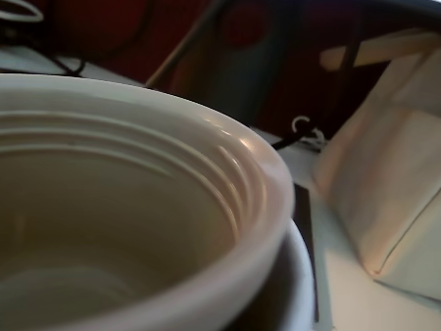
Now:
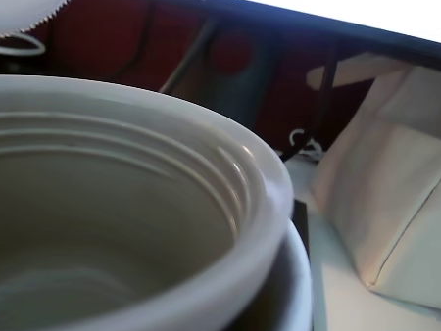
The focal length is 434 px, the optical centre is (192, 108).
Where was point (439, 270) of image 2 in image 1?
out of view
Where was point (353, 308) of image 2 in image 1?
[357, 298]
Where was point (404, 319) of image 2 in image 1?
[409, 313]
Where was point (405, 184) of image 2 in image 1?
[418, 171]
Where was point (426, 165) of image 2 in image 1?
out of view
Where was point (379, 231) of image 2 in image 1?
[388, 219]
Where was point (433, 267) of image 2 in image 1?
out of view
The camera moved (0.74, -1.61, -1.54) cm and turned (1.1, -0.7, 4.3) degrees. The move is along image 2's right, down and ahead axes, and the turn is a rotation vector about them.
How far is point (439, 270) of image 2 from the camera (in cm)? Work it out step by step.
In image 1: out of view, so can't triangulate
Estimated depth ≈ 23.1 cm
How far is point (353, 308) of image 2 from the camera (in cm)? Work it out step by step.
In image 1: (357, 298)
Lens distortion: too large to triangulate
Estimated depth ≈ 23.0 cm
